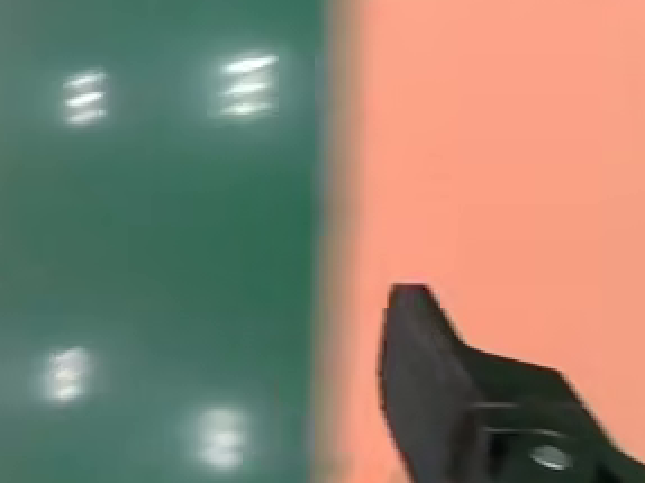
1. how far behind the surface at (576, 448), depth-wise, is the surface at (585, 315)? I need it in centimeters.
28.3 cm.
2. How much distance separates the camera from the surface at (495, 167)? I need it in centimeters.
It's roughly 44.0 cm from the lens.
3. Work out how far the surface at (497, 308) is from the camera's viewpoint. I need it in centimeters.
Estimated at 43.7 cm.
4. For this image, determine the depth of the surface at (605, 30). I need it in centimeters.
It's 40.1 cm away.
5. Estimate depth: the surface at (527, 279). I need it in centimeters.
Estimated at 42.7 cm.
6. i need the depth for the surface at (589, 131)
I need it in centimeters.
Somewhere near 40.7 cm.
